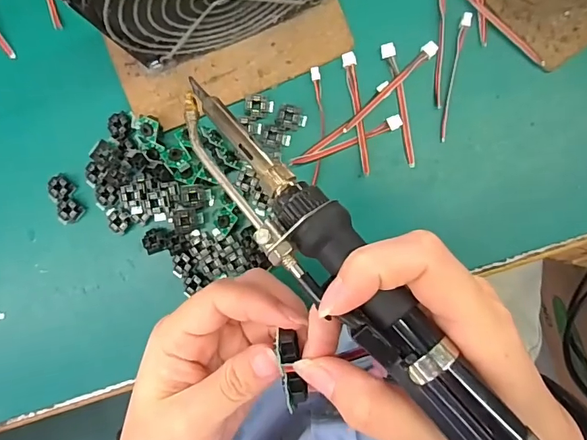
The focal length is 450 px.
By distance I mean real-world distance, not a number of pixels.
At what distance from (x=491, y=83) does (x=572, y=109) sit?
0.167 ft

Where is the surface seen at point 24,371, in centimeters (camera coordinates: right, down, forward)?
(-18.6, 10.5, 30.9)

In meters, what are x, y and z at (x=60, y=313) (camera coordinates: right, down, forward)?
(-0.159, 0.064, 0.306)

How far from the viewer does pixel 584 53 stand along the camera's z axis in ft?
0.876

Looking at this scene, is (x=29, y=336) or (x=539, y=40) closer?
(x=539, y=40)

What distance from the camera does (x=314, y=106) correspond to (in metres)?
0.283

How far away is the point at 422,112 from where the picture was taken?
0.277 metres

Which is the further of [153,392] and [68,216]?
[68,216]

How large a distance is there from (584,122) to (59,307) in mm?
357

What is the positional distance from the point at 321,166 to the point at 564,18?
6.62 inches

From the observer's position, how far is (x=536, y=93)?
0.895 feet

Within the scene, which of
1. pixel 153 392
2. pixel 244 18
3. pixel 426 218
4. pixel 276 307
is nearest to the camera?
pixel 276 307

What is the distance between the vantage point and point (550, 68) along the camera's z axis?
27.0 cm

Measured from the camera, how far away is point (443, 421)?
146mm

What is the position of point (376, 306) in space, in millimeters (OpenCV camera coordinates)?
(29, 30, 154)

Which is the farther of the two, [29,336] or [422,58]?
[29,336]

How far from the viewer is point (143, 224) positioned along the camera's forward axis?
0.292m

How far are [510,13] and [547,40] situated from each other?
27 mm

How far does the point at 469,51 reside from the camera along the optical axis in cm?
27.2

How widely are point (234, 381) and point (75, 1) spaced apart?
0.175 m

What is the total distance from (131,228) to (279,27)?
15.9 cm

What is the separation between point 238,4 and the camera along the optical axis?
0.237 m

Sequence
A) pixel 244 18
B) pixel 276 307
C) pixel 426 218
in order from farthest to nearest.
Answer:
pixel 426 218 → pixel 244 18 → pixel 276 307
